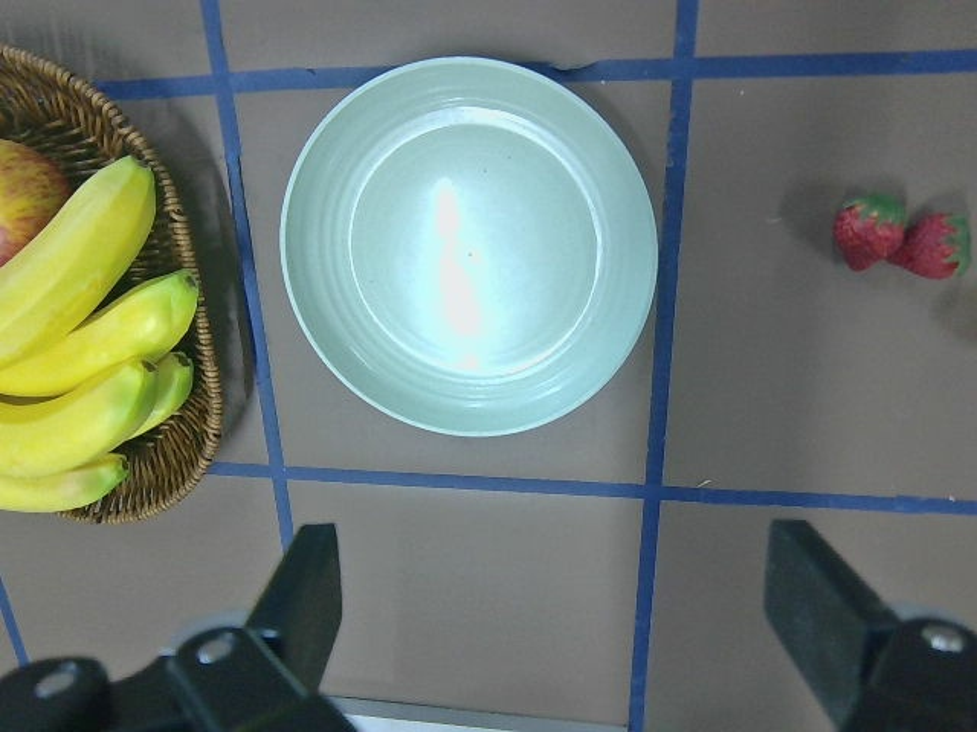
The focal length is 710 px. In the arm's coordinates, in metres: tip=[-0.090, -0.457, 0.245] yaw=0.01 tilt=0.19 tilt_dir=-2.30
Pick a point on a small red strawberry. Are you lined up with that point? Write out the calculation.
Small red strawberry: at (870, 224)
Going straight down, the gripper lands at: (587, 286)
Gap right in the image ≈ 0.131 m
Gap up in the image ≈ 0.035 m
Image right, in the arm's axes = (cos(yaw), sin(yaw)) = (cos(0.01), sin(0.01)) = (1.000, 0.010)
Image up, in the arm's axes = (-sin(yaw), cos(yaw)) = (-0.010, 1.000)
Move = gap right × image right + gap up × image up = 0.131 × (1.000, 0.010) + 0.035 × (-0.010, 1.000) = (0.131, 0.036) m
Target = tip + move = (-0.090, -0.457) + (0.131, 0.036) = (0.041, -0.421) m
Distance to move = √(0.131² + 0.036²) = 0.136 m
Lined up (within 0.02 m)? 0.136 ≥ 0.02, so no
